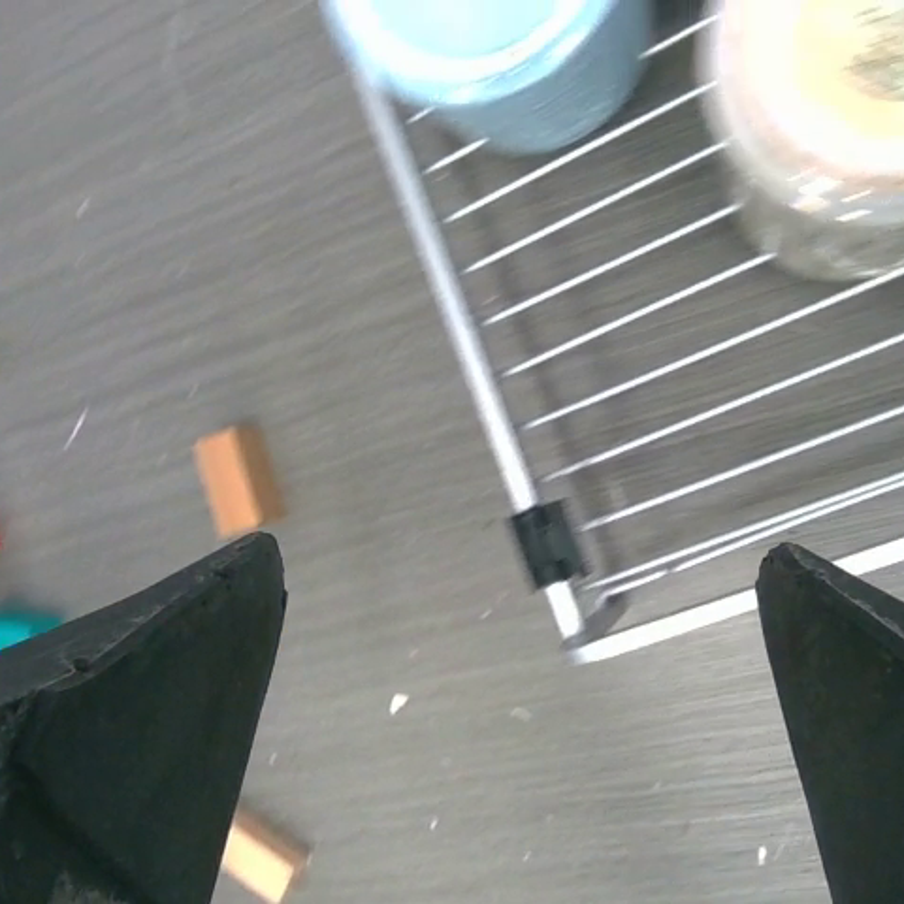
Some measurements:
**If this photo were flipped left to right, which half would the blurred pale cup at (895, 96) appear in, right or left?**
Left

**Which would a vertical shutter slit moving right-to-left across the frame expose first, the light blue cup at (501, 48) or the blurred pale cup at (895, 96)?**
The blurred pale cup

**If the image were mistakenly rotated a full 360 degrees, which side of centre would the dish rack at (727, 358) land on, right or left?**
Right

